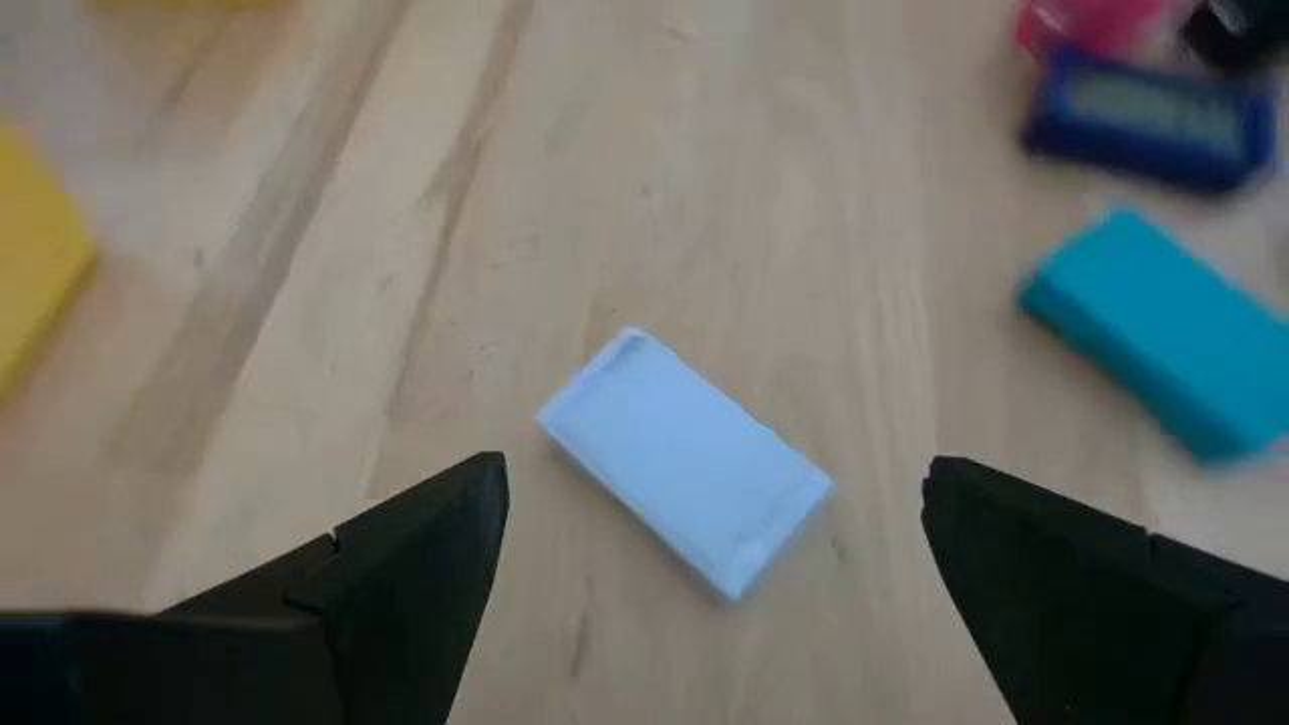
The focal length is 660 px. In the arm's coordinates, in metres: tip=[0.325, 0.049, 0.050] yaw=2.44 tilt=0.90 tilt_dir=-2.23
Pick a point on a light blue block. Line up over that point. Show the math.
Light blue block: pixel (1189, 341)
Where the gripper would land: (707, 556)
Offset right in the image ≈ 0.118 m
Offset up in the image ≈ 0.046 m
Image right, in the arm's axes = (cos(yaw), sin(yaw)) = (cos(2.44), sin(2.44)) = (-0.764, 0.645)
Image up, in the arm's axes = (-sin(yaw), cos(yaw)) = (-0.645, -0.764)
Move = offset right × image right + offset up × image up = 0.118 × (-0.764, 0.645) + 0.046 × (-0.645, -0.764) = (-0.120, 0.041) m
Target = tip + move = (0.325, 0.049) + (-0.120, 0.041) = (0.205, 0.090) m
Length of the move = √((-0.120)² + 0.041²) = 0.127 m
Lined up to begin with (within 0.02 m)? 0.127 ≥ 0.02, so no
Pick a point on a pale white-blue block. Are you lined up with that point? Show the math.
Pale white-blue block: pixel (699, 470)
Where the gripper would land: (707, 556)
Offset right in the image ≈ -0.001 m
Offset up in the image ≈ 0.020 m
Image right, in the arm's axes = (cos(yaw), sin(yaw)) = (cos(2.44), sin(2.44)) = (-0.764, 0.645)
Image up, in the arm's axes = (-sin(yaw), cos(yaw)) = (-0.645, -0.764)
Move = offset right × image right + offset up × image up = -0.001 × (-0.764, 0.645) + 0.020 × (-0.645, -0.764) = (-0.012, -0.016) m
Target = tip + move = (0.325, 0.049) + (-0.012, -0.016) = (0.313, 0.033) m
Length of the move = √((-0.012)² + (-0.016)²) = 0.02000 m
Lined up (within 0.02 m)? 0.02000 ≥ 0.02, so no
